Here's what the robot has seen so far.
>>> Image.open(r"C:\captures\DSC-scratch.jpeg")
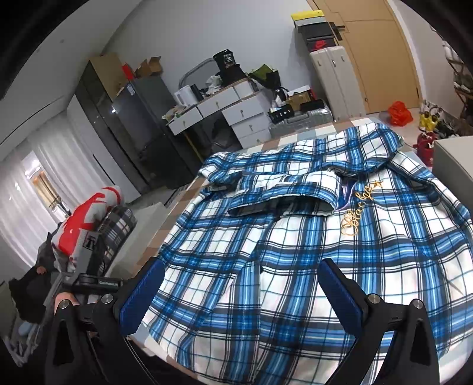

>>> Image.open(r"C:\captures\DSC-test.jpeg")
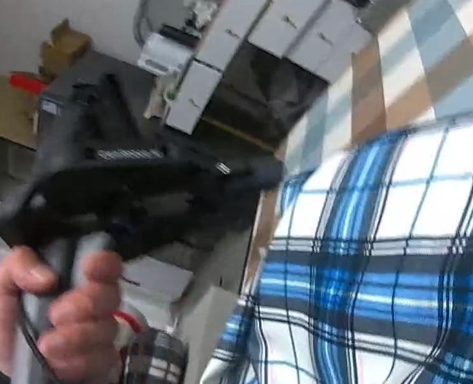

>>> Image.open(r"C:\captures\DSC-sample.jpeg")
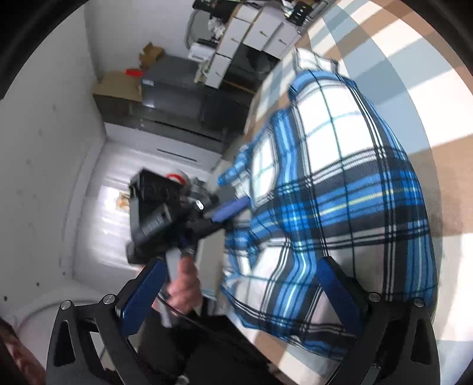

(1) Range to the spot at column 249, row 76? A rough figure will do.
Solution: 5ft.
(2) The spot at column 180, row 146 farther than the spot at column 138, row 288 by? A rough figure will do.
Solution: 9ft.
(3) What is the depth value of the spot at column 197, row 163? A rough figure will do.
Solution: 10ft.
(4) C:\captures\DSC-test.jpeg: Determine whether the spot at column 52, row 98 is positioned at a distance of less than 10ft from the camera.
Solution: Yes.
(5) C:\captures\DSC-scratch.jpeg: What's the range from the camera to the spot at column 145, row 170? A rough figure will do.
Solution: 7ft.
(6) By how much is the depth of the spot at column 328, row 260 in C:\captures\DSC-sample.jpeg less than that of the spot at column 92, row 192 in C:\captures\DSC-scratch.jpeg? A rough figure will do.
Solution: 8ft.
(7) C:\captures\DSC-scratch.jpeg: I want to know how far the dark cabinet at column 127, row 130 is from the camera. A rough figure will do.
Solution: 6ft.
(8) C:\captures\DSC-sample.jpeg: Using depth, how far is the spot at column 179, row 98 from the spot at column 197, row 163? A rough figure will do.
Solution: 5ft.
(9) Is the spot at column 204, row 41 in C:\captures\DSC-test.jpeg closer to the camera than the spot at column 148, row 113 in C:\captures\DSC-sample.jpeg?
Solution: Yes.
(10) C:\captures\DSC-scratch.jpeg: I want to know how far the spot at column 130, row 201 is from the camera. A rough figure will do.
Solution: 9ft.
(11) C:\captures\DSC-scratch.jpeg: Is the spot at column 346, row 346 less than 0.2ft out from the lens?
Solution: No.
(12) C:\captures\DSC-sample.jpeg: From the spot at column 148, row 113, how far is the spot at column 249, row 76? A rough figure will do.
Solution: 5ft.
